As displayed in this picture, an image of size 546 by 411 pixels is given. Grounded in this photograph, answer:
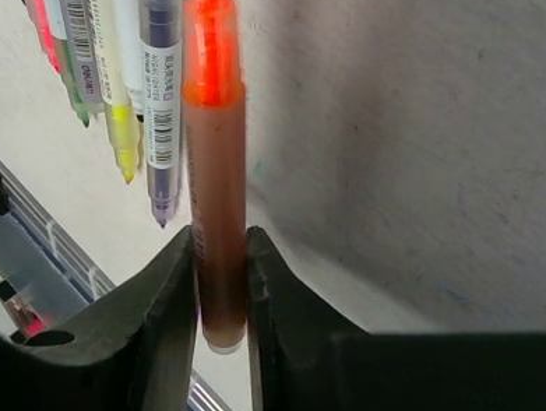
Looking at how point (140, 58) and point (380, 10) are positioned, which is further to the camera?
point (140, 58)

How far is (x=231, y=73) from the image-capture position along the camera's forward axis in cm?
8.3

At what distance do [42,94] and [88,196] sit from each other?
60 millimetres

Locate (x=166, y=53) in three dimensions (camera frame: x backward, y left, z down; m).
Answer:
(-0.123, 0.024, -0.035)

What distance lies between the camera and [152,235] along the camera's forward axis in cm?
23.1

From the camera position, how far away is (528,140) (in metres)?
0.083

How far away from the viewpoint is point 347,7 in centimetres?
9.0

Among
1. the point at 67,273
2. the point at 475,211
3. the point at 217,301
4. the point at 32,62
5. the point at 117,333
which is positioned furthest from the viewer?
the point at 67,273

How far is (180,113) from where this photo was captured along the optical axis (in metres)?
0.147

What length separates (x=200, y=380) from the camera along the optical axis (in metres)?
0.335

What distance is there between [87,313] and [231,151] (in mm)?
36

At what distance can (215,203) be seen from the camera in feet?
0.332

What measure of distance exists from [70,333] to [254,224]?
86mm

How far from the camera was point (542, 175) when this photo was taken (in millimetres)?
86

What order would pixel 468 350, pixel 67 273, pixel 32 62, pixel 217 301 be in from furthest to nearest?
pixel 67 273, pixel 32 62, pixel 217 301, pixel 468 350

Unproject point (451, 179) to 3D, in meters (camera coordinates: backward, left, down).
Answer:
(-0.099, -0.032, -0.005)

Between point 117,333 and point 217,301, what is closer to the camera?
point 117,333

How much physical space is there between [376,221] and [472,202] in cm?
2.6

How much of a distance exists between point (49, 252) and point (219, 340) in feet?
1.171

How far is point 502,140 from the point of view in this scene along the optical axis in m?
0.087

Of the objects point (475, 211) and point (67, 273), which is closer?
point (475, 211)

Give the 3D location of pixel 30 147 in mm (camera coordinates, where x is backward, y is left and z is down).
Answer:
(-285, 131, -31)

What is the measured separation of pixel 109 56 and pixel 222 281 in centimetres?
6.7
